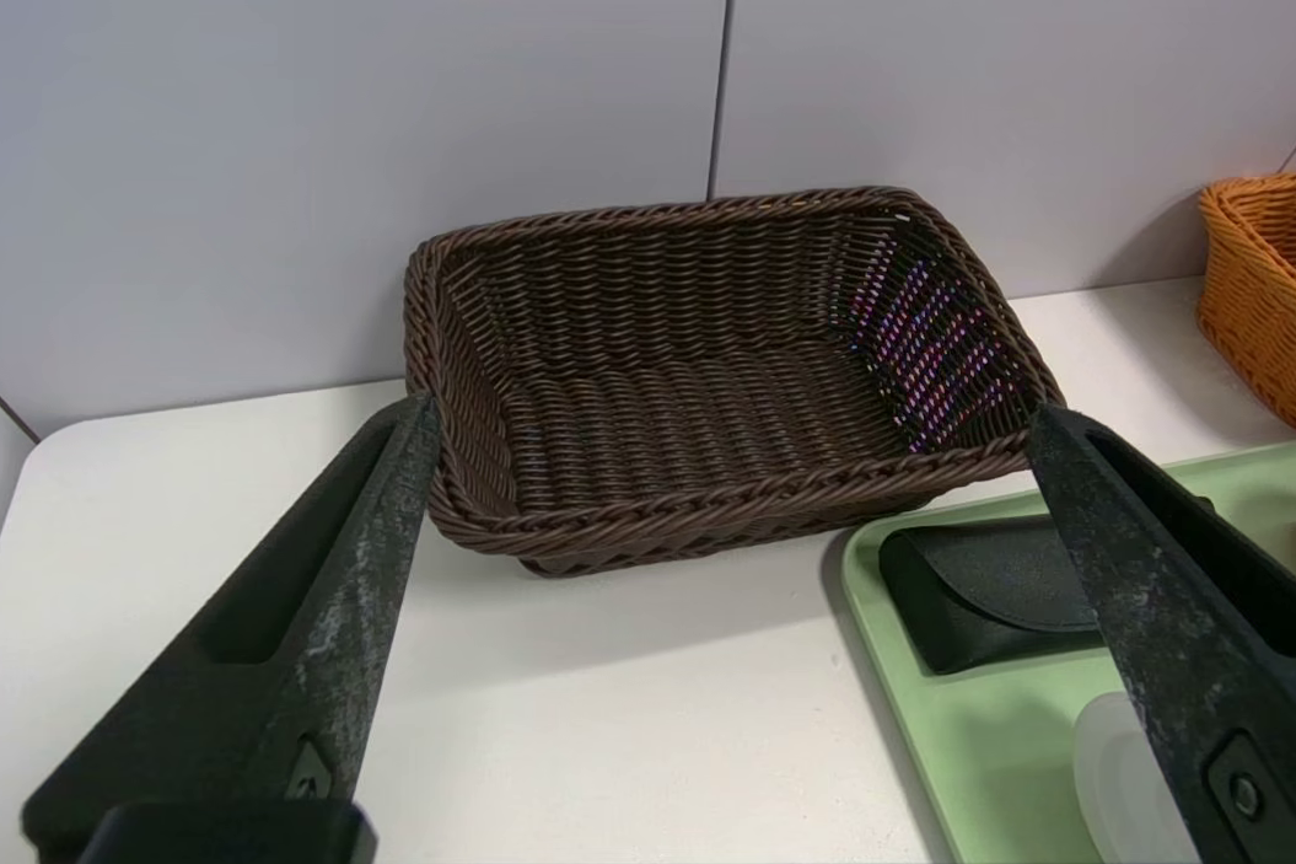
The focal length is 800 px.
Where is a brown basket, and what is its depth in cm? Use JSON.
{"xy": [722, 373], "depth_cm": 49.4}
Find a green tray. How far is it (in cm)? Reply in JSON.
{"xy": [984, 717], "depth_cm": 37.4}
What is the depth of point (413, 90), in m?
0.362
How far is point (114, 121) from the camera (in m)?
0.342
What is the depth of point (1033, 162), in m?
0.478
